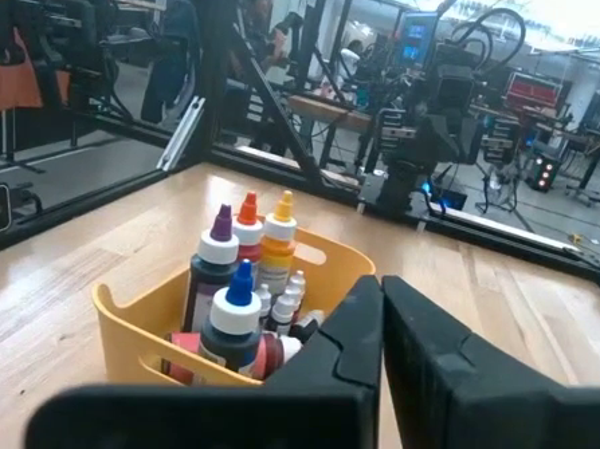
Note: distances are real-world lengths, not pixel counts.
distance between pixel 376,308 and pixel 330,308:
321mm.
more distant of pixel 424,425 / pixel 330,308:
Pixel 330,308.
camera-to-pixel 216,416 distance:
36mm.
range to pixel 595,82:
3429mm.
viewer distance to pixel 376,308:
84mm.
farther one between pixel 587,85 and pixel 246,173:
Pixel 587,85.
